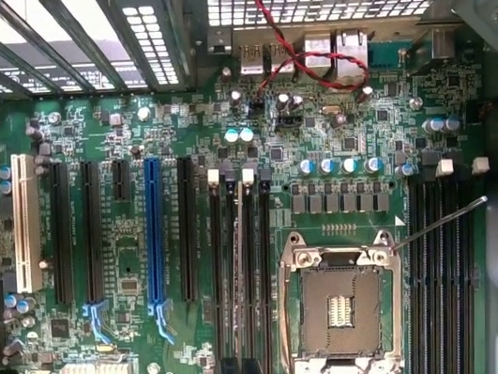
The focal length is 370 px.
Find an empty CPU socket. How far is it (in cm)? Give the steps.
Position in the image: (341, 315)
Opposite edges: (298, 311), (401, 311)
Size in the image = 401 − 298 = 103 px
Physical size ≈ 6.6 cm
Depth = focal length × physical size ÷ size in the image = 370 × 6.6 ÷ 103 = 23.7 cm
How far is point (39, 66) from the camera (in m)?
0.195
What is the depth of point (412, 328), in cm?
23.2
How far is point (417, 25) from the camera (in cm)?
20.0
